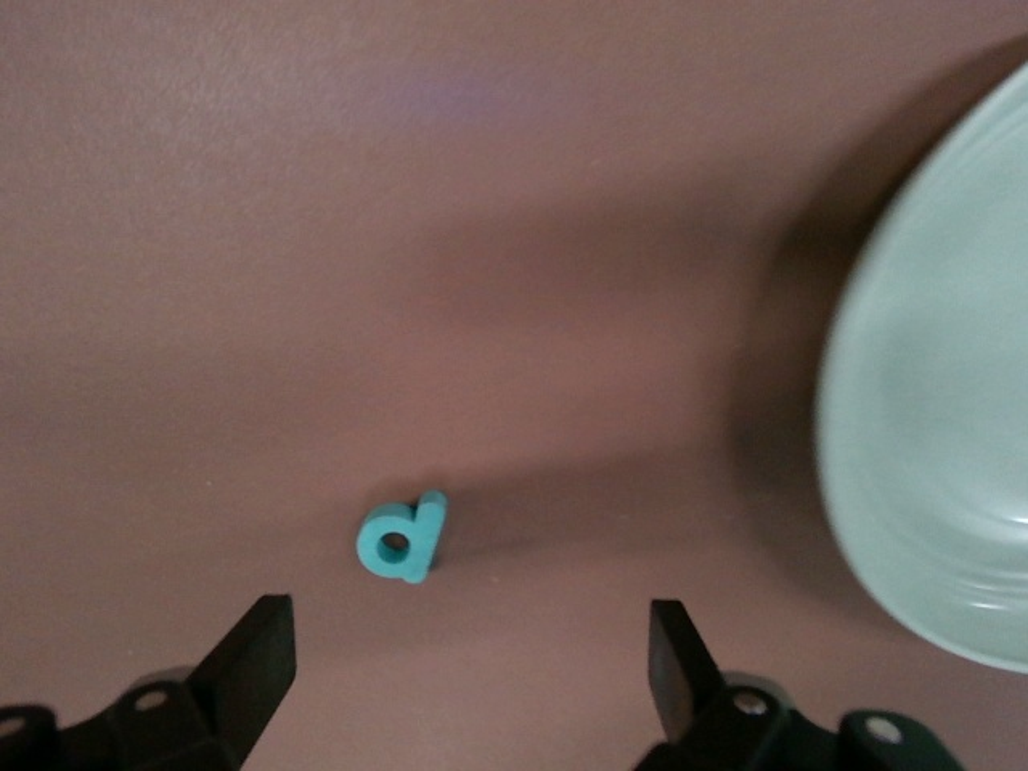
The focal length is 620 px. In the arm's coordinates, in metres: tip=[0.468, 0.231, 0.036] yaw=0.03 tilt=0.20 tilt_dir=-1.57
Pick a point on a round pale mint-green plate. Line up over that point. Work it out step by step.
Round pale mint-green plate: pixel (922, 394)
Going straight down, the gripper lands at: (484, 528)
Gap right in the picture ≈ 0.131 m
Gap up in the picture ≈ 0.047 m
Picture right, in the arm's axes = (cos(yaw), sin(yaw)) = (cos(0.03), sin(0.03)) = (1.000, 0.030)
Picture up, in the arm's axes = (-sin(yaw), cos(yaw)) = (-0.030, 1.000)
Move = gap right * picture right + gap up * picture up = 0.131 * (1.000, 0.030) + 0.047 * (-0.030, 1.000) = (0.130, 0.051) m
Target = tip + move = (0.468, 0.231) + (0.130, 0.051) = (0.598, 0.282) m
Distance to move = sqrt(0.130^2 + 0.051^2) = 0.140 m
Already lined up (within 0.02 m)? 0.140 >= 0.02, so no
